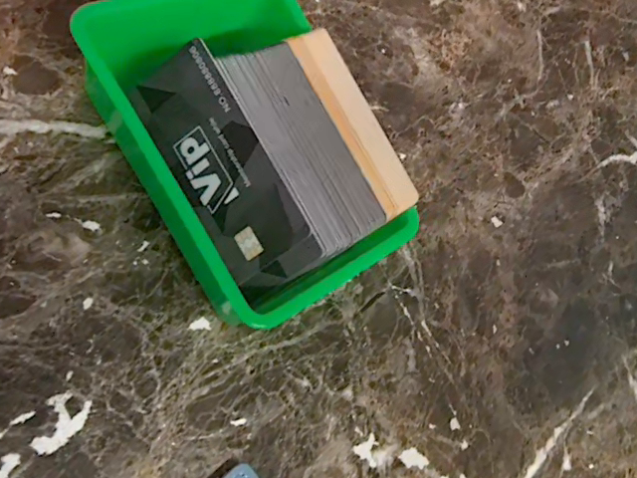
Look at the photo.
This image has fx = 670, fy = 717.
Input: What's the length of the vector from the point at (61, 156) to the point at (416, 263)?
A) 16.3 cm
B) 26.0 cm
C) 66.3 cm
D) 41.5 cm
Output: A) 16.3 cm
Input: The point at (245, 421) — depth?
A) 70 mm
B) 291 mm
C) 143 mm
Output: B) 291 mm
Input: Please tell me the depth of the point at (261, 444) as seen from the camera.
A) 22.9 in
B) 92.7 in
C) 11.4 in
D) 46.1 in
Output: C) 11.4 in
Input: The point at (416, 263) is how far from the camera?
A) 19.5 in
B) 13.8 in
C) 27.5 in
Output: B) 13.8 in
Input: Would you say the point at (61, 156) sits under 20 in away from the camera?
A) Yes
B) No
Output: A) Yes
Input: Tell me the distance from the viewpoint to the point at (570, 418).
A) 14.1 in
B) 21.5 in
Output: A) 14.1 in
